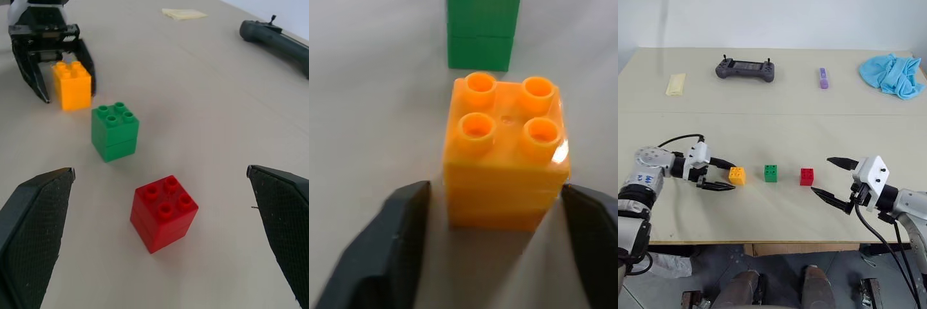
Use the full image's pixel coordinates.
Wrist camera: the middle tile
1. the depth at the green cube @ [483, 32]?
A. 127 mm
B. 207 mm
A
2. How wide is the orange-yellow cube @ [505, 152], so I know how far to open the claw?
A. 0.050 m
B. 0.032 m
B
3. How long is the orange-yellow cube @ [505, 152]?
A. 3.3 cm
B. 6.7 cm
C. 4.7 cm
C
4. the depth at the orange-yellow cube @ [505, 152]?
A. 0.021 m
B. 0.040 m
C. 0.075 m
C
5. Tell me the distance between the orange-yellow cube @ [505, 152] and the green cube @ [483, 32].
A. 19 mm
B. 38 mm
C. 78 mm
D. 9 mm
C
